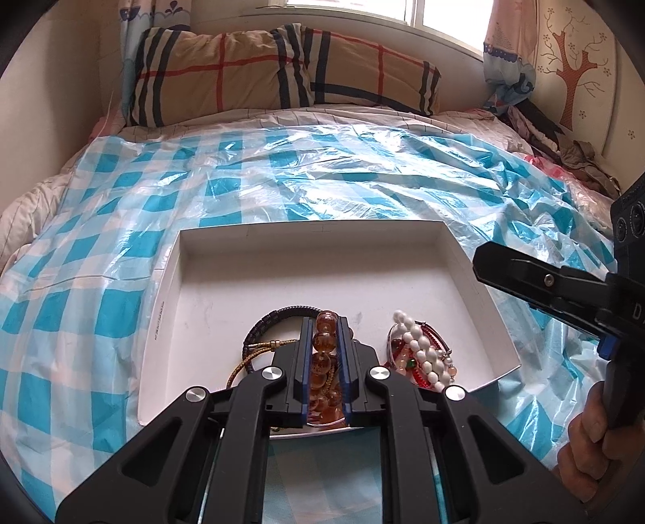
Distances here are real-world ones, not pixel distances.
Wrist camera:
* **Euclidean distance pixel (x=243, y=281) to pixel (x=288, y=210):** 0.126 meters
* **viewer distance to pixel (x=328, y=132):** 0.575 meters
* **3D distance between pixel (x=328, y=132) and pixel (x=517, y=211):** 0.476 meters
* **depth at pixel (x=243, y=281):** 0.225 meters
